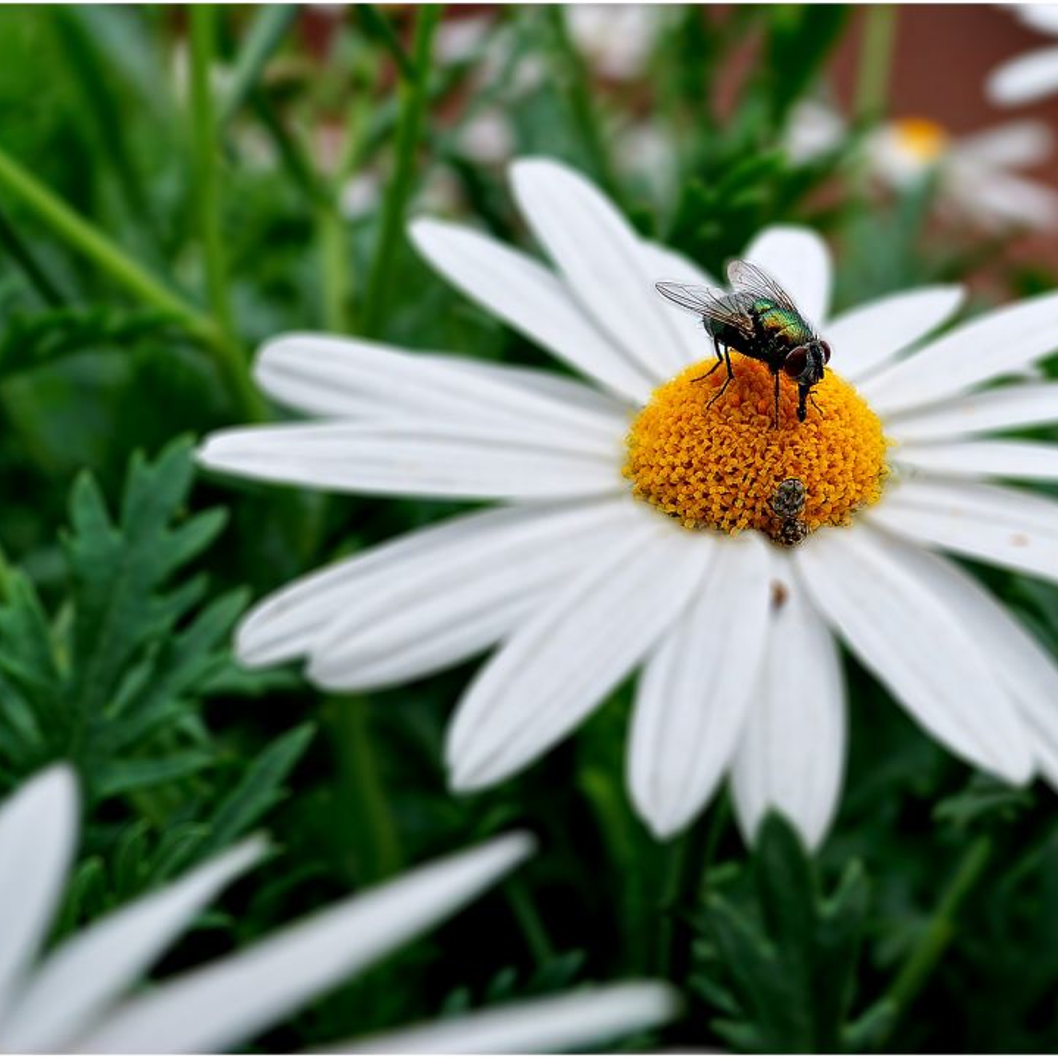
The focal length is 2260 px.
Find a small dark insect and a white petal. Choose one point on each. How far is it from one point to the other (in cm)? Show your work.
Small dark insect: at (756, 329), depth ≈ 13.4 cm
White petal: at (413, 462), depth ≈ 13.4 cm
Offset across the image ≈ 2.2 cm
Depth offset = 13.4 − 13.4 = 0.0 cm
Distance = √(offset across the image² + depth offset²) = √(2.2² + 0.0²) = 2.2 cm
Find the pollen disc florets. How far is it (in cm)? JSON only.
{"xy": [753, 450], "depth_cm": 13.3}
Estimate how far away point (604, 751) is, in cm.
15.9
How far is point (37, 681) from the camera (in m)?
0.14
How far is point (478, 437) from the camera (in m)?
0.14
